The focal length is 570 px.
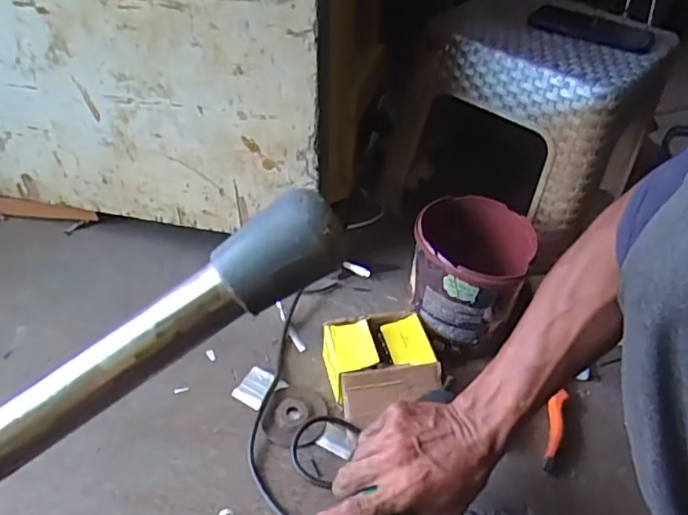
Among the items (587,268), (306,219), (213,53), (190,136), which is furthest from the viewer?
(190,136)

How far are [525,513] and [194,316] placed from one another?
0.51 meters

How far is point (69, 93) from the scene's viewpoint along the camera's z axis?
2.256 ft

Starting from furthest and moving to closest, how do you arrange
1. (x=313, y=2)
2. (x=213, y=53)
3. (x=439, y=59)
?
1. (x=439, y=59)
2. (x=213, y=53)
3. (x=313, y=2)

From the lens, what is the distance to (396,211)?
3.068 feet

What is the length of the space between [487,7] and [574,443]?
61.1cm

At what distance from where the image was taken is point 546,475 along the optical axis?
617mm

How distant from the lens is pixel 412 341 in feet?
2.26

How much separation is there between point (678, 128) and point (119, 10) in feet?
3.53

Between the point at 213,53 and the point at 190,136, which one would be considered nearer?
the point at 213,53

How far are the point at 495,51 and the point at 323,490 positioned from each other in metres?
0.56

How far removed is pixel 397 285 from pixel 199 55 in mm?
398

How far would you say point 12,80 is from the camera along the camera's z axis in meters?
0.69

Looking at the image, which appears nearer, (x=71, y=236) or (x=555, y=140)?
(x=555, y=140)

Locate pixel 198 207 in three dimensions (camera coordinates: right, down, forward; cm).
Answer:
(-19.7, -6.7, 77.6)

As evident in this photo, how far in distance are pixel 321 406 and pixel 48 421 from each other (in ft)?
1.60

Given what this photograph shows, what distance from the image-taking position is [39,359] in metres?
0.68

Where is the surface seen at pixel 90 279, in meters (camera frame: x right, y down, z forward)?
(-0.351, 0.031, 0.795)

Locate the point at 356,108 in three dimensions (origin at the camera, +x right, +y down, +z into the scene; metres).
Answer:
(0.021, -0.260, 1.004)

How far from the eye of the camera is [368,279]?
0.82 metres

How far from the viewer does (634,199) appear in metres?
0.44

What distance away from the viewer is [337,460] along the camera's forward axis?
613mm
